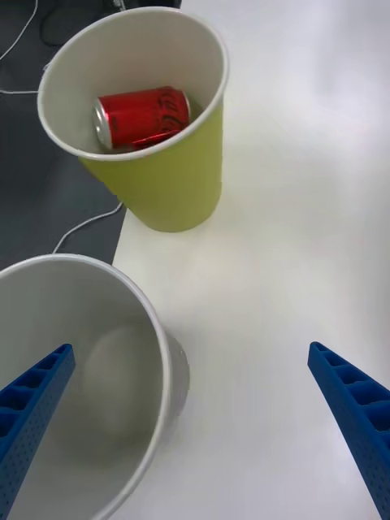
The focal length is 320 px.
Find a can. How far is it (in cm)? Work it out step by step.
Position in the image: (140, 119)
Edges: (95, 126), (189, 112)
Apparent size = sqrt((189 - 95)**2 + (126 - 112)**2) = 95 px
Physical size ~ 12.8 cm
Depth = focal length * physical size / apparent size = 320 * 12.8 / 95 = 43.1 cm
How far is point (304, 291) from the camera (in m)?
0.455
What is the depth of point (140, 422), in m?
0.420
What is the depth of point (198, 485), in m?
0.394
